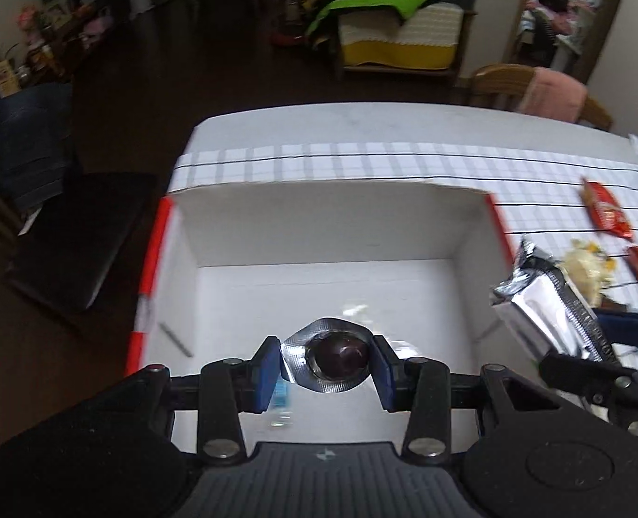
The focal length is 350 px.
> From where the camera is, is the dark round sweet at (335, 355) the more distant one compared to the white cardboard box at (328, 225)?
no
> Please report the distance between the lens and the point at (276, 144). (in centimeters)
46.0 cm
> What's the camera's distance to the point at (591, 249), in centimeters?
36.5 cm
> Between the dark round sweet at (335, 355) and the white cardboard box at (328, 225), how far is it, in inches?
7.2 in
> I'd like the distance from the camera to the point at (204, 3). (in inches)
101.5 in
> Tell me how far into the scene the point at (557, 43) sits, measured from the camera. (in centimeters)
218.2 cm
